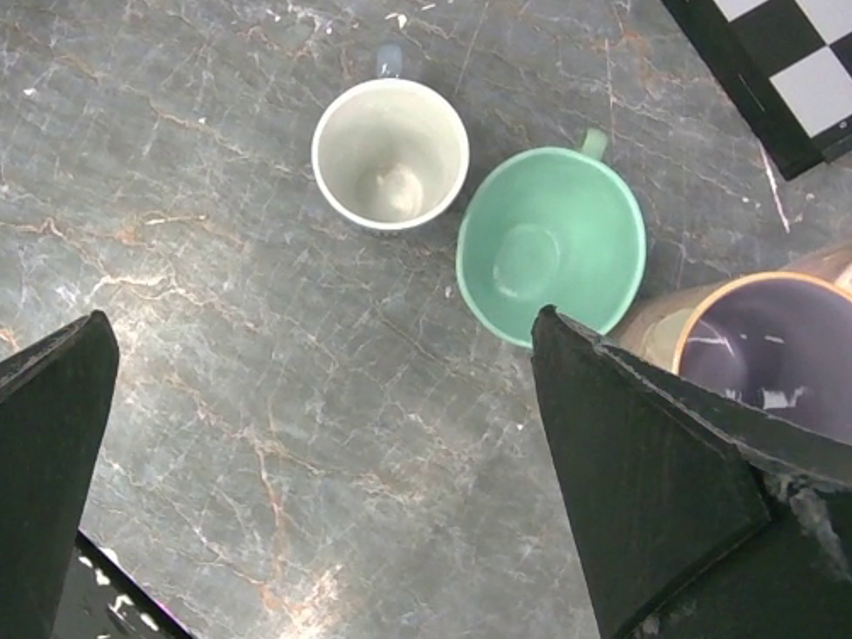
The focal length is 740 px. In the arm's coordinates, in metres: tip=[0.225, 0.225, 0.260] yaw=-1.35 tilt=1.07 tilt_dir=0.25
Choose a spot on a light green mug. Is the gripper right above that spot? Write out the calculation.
Light green mug: pixel (551, 235)
Where the gripper would land: (351, 363)
Gap right in the picture: about 0.109 m
Gap up in the picture: about 0.068 m
Picture right, in the arm's axes = (cos(yaw), sin(yaw)) = (cos(-1.35), sin(-1.35)) = (0.219, -0.976)
Picture up, in the arm's axes = (-sin(yaw), cos(yaw)) = (0.976, 0.219)
Move = gap right * picture right + gap up * picture up = 0.109 * (0.219, -0.976) + 0.068 * (0.976, 0.219) = (0.090, -0.091) m
Goal = tip + move = (0.225, 0.225) + (0.090, -0.091) = (0.315, 0.134) m
Length of the move = sqrt(0.090^2 + (-0.091)^2) = 0.128 m
Lined up (within 0.02 m)? 0.128 >= 0.02, so no
